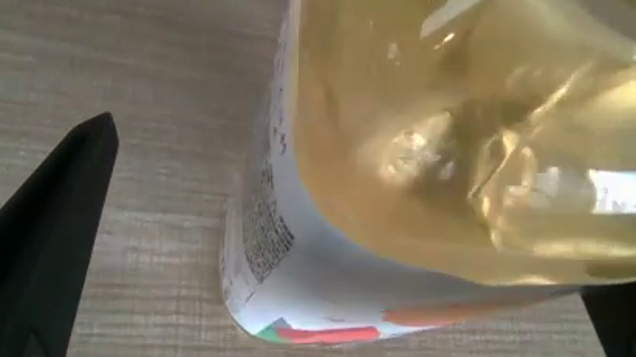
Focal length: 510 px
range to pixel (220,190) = 0.188 meters
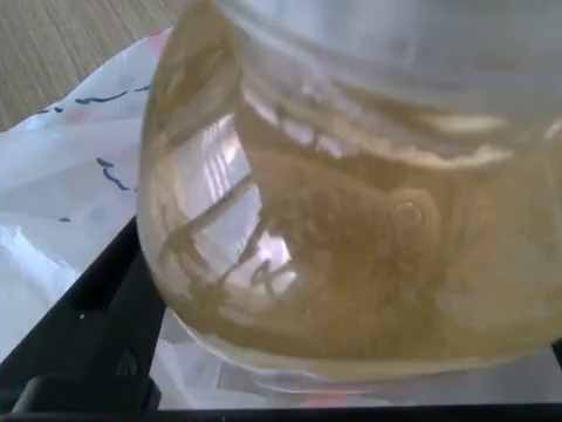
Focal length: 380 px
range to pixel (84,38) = 0.239 meters
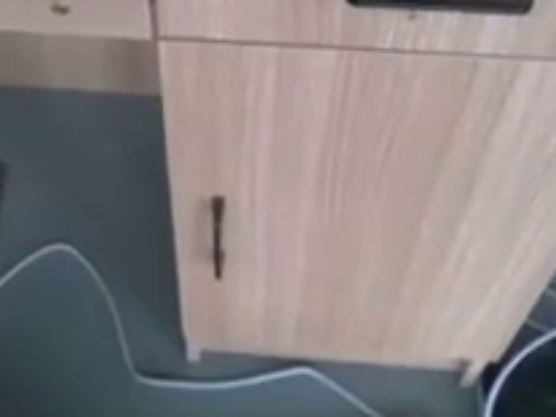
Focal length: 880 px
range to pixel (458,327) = 0.877 meters
